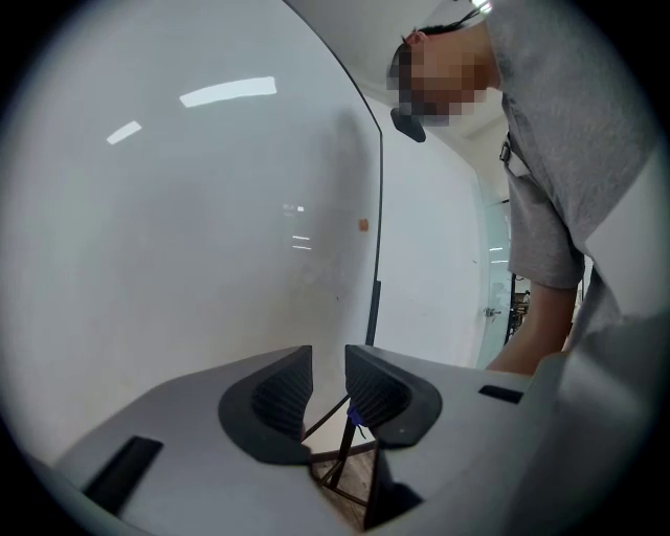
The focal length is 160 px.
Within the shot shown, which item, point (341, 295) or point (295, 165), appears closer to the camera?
point (295, 165)

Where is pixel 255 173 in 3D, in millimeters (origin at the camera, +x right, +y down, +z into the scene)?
(-82, -99, 139)

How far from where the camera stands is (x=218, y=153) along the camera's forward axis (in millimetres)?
104

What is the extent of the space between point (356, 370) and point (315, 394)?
236 mm

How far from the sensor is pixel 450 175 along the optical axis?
101.8cm

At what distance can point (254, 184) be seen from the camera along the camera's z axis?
14.1cm

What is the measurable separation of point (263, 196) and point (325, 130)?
19.0 centimetres

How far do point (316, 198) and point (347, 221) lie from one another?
0.306 ft

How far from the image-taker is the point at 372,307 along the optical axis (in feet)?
1.432

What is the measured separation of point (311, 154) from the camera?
0.204 m

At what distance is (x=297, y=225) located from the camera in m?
0.197

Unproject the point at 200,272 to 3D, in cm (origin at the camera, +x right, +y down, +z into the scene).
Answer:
(-11.0, 0.4, 10.7)

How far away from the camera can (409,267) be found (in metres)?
0.791

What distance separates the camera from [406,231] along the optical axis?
79.6 cm

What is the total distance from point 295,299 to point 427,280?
0.865 metres

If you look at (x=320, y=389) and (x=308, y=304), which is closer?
(x=308, y=304)

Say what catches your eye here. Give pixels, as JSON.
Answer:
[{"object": "whiteboard", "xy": [187, 210]}]

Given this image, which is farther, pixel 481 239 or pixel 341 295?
pixel 481 239
